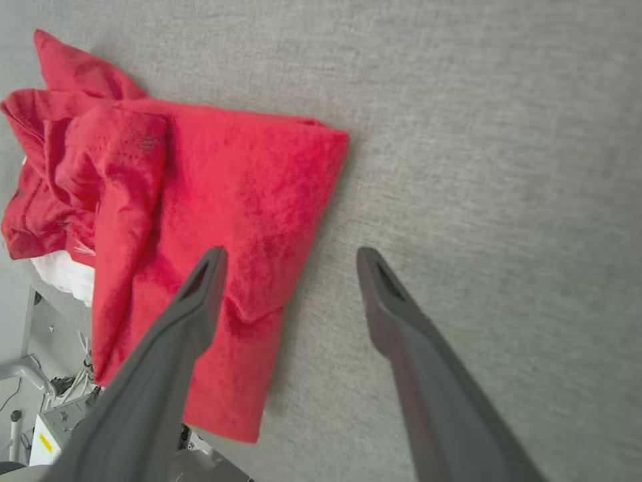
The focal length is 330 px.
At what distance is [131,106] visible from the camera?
136 millimetres

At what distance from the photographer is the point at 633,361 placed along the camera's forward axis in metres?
0.103

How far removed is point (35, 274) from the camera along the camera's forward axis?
28.9 centimetres

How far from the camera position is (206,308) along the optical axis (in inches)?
3.16

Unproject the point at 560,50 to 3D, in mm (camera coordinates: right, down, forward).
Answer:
(74, -59, 104)

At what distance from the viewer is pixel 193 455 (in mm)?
405

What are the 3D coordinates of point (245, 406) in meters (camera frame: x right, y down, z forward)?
(-0.033, 0.073, 0.141)

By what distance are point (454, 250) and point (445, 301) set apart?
0.019m

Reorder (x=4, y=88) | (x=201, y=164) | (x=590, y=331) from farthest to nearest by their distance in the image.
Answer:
(x=4, y=88)
(x=201, y=164)
(x=590, y=331)

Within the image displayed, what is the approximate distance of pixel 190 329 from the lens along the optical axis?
0.074m

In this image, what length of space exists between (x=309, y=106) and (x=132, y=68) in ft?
0.441

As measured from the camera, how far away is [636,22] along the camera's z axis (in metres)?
0.097

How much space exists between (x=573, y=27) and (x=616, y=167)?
0.146 feet

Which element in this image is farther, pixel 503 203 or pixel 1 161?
pixel 1 161

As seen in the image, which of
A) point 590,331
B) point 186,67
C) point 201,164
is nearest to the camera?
point 590,331

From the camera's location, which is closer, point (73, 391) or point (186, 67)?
point (186, 67)

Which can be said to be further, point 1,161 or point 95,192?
point 1,161

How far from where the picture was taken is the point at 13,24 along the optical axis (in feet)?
0.908

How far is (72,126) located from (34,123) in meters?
0.059

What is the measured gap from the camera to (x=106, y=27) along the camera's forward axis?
0.201m

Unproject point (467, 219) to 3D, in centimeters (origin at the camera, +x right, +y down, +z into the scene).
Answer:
(5.0, -0.8, 11.7)

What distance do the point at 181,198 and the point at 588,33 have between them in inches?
6.04

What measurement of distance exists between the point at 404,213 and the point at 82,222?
0.172 m
